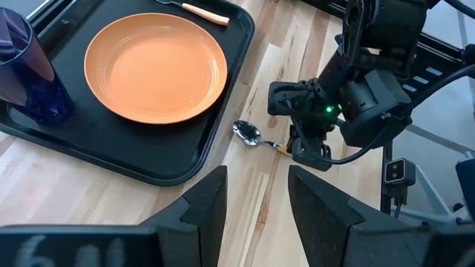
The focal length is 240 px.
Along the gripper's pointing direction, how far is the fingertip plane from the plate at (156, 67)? about 0.396m
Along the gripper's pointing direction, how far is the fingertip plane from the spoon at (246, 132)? about 0.344m
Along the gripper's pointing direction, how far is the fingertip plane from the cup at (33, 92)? about 0.220m
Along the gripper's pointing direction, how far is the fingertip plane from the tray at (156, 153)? about 0.281m
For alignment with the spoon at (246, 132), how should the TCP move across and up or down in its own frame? right 0.003m / down 0.098m
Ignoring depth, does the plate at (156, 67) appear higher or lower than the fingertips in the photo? higher
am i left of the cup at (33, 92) no
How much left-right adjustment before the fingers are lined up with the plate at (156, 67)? left 0.176m
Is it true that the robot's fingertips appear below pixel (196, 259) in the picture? no
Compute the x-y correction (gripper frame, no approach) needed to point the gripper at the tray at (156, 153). left 0.154m / down 0.114m
